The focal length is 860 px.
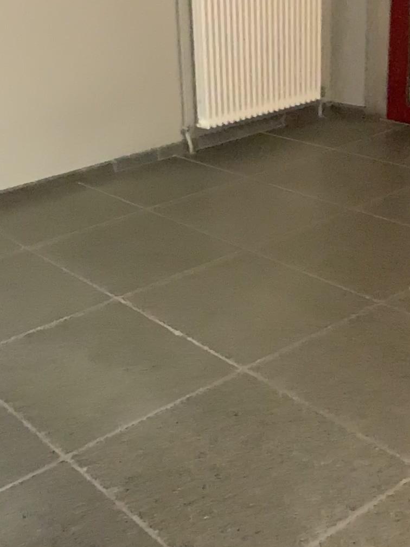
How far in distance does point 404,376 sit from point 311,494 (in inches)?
25.5

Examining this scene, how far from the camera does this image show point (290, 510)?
2.19 m

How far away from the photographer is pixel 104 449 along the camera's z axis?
245 cm

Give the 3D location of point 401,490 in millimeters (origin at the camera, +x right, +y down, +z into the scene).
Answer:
(493, 545, 2234)

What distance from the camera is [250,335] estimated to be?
9.87 ft

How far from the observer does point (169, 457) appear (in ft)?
7.89

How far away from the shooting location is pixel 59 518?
7.17 feet

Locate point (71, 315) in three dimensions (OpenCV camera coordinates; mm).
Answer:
(-497, 155, 3206)

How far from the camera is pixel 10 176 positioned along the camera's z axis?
14.6ft

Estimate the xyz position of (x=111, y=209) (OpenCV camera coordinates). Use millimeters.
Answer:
(-460, -318, 4249)

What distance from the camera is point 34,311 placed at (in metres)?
3.25

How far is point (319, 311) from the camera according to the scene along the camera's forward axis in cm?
315

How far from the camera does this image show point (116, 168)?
4.81 m

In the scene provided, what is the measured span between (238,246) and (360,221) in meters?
0.60
